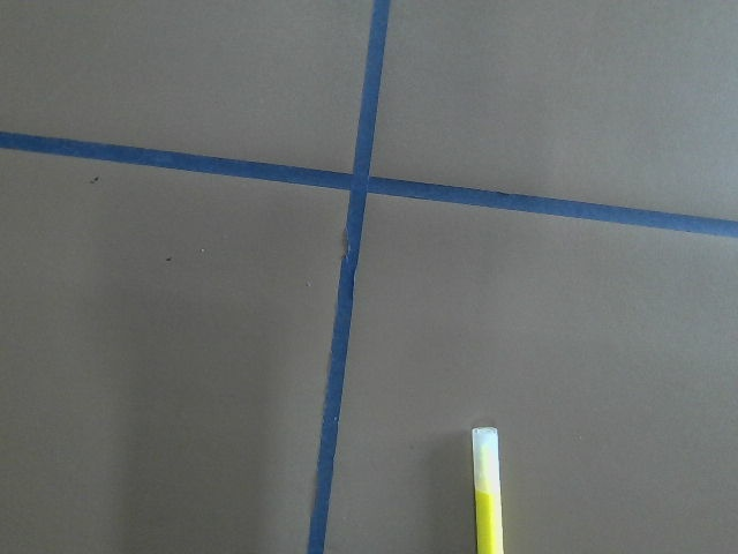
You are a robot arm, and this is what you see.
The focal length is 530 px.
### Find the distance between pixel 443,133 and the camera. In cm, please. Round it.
I'd say 33 centimeters.

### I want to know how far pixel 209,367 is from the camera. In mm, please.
I'd say 325 millimeters.

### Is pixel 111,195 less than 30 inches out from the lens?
Yes.

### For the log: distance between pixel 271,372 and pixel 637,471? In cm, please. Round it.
Looks like 24 centimeters.

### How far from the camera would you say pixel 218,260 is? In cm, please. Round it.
Looks like 32 centimeters.

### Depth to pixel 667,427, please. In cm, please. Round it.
The depth is 33 centimeters.

